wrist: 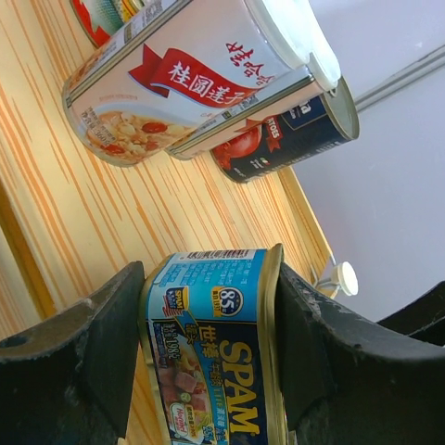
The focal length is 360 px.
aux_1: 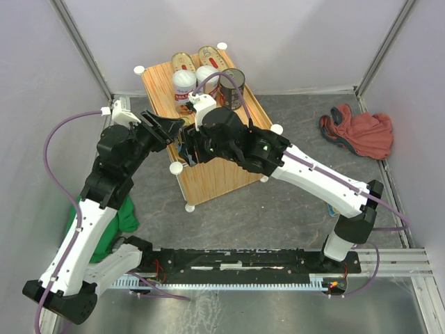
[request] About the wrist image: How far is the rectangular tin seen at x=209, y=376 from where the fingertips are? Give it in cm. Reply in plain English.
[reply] The distance separating the rectangular tin seen at x=209, y=376 from the fingertips is 4.1cm.
